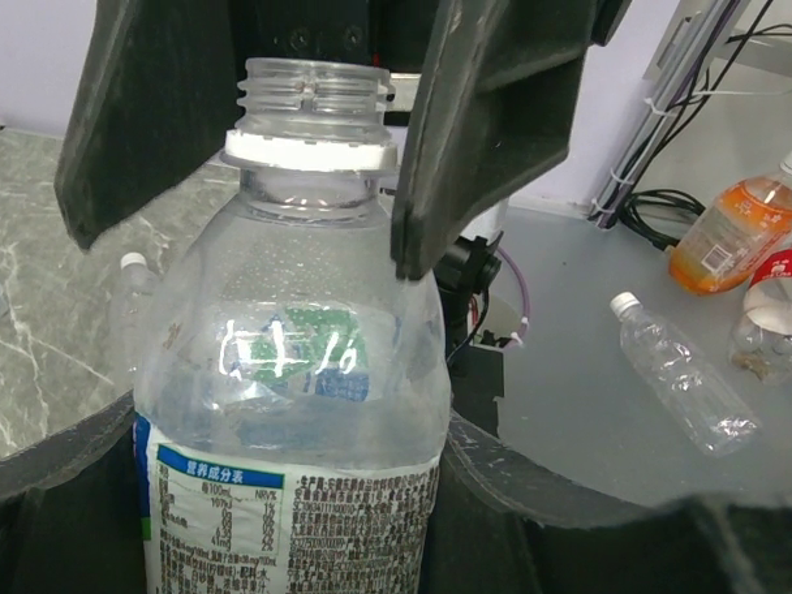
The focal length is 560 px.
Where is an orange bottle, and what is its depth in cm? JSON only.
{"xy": [756, 211], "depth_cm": 68.2}
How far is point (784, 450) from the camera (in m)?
0.624
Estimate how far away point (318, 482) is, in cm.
8.7
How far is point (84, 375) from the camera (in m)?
0.610
